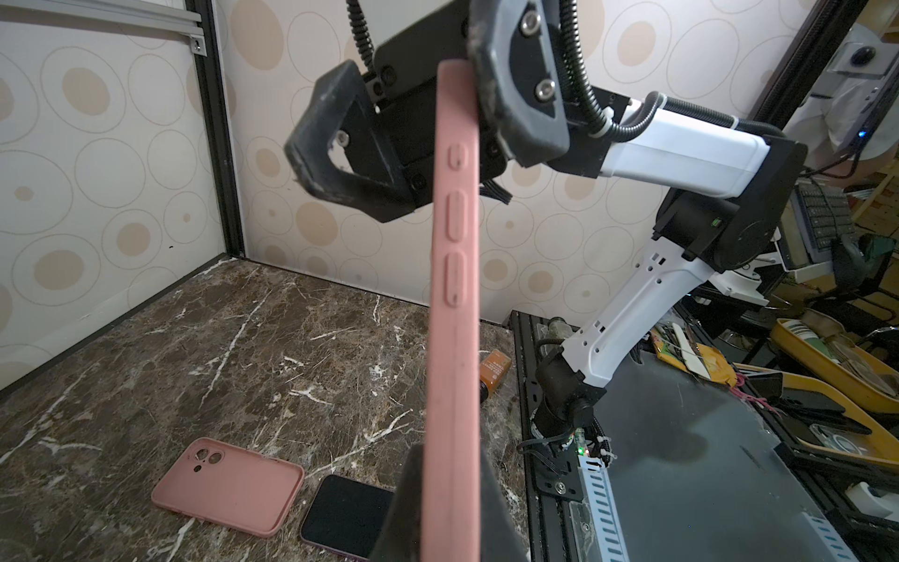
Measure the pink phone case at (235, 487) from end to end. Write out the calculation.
True size ≈ 15.4 cm
Edges: (170, 468), (291, 504)
Apparent size = √((291 − 170)² + (504 − 468)²) = 126 px
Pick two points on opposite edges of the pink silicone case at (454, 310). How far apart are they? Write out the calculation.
True size ≈ 1.0 cm
Edges: (430, 310), (478, 311)
Apparent size = √((478 − 430)² + (311 − 310)²) = 48 px
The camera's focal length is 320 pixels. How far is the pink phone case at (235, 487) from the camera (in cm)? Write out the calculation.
Depth = focal length × true size / apparent size = 320 × 15.4 / 126 = 39.1 cm
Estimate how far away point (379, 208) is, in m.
0.14
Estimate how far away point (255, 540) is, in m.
0.35
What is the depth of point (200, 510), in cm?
35.5
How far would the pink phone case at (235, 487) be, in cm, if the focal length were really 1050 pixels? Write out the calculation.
Depth = focal length × true size / apparent size = 1050 × 15.4 / 126 = 128.3 cm
